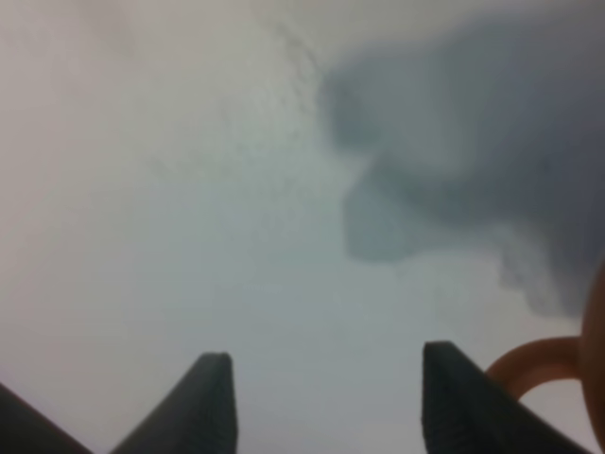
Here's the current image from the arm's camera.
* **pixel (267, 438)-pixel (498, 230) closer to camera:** Pixel (498, 230).
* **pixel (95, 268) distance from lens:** 189 mm.
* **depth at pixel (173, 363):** 197 mm.
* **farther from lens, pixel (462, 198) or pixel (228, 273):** Pixel (228, 273).
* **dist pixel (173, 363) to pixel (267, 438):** 42 mm.
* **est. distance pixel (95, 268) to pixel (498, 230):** 127 mm.
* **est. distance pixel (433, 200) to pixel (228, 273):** 67 mm.
